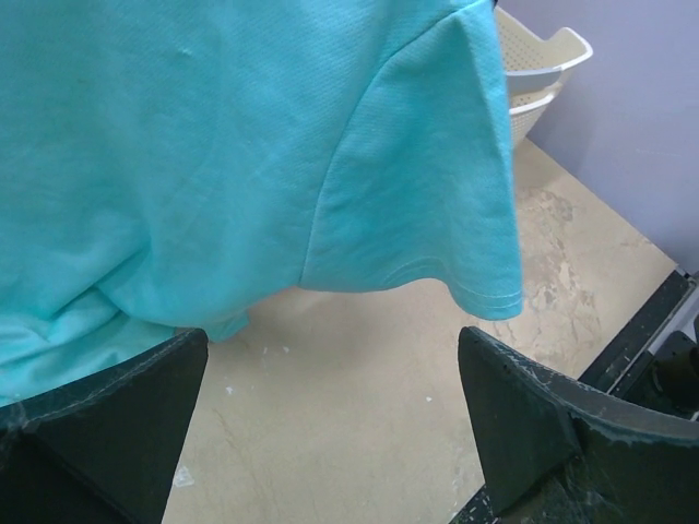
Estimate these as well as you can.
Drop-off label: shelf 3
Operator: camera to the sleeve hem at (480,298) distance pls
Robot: Around 198 mm
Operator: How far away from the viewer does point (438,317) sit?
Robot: Around 528 mm
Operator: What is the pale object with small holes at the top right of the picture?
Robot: a plastic basket
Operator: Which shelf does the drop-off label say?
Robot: shelf 3
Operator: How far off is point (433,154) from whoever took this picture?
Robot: Around 180 mm
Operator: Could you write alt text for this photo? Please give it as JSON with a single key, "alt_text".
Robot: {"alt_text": "A turquoise garment hangs above a worn beige surface, between two dark gripper fingers, with a pale basket behind it."}
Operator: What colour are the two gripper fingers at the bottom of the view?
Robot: black
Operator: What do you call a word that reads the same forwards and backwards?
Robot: a palindrome
